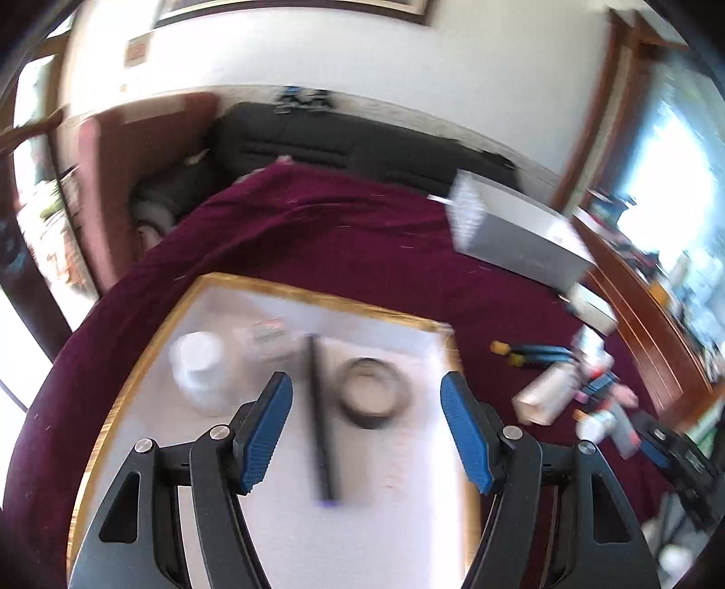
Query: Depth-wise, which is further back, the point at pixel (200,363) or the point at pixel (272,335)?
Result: point at pixel (272,335)
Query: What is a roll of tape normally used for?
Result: Sticking or sealing things
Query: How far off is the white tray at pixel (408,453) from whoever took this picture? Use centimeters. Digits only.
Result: 18.5
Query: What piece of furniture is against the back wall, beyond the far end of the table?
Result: A dark sofa
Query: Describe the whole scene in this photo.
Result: A two-fingered gripper with blue pads reaches over a table covered in a maroon cloth. A shallow white tray with a gold-coloured rim holds a few small items, and more small objects and a pale box sit on the cloth to the right. Behind the table are seating, a pale wall and a bright window.
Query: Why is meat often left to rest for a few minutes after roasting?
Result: Resting helps the meat keep its juices when it is cut.
